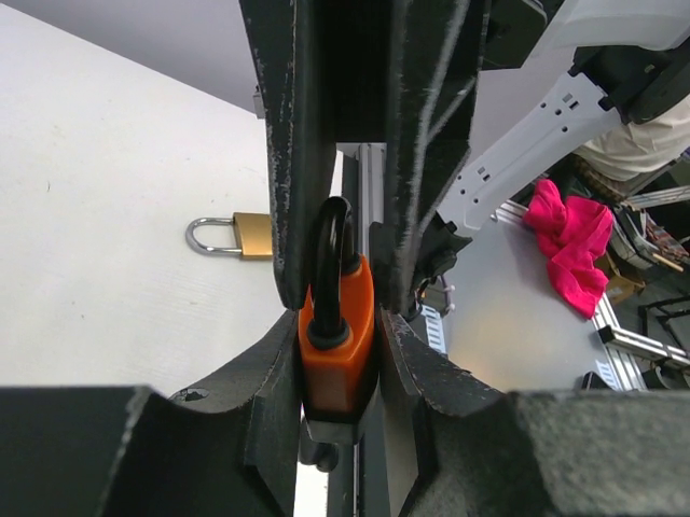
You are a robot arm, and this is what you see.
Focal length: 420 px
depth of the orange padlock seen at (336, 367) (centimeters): 10.6
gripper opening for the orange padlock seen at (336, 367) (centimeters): 2.1
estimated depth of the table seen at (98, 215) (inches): 17.9
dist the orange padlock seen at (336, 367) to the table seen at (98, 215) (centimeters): 44.7
